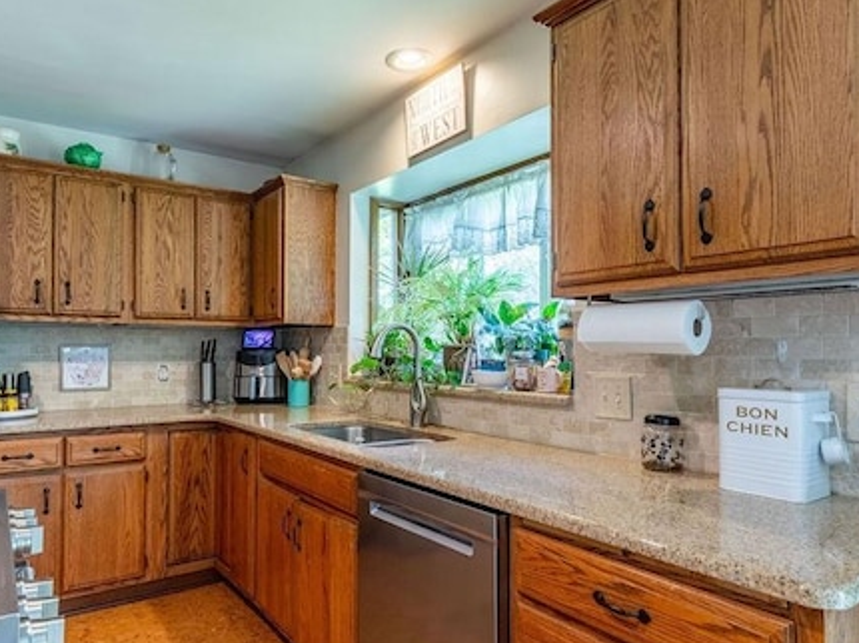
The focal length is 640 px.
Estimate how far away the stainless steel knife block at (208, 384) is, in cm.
374.0
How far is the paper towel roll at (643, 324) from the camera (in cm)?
157.1
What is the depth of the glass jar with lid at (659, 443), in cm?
170.1
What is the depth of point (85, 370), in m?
3.469
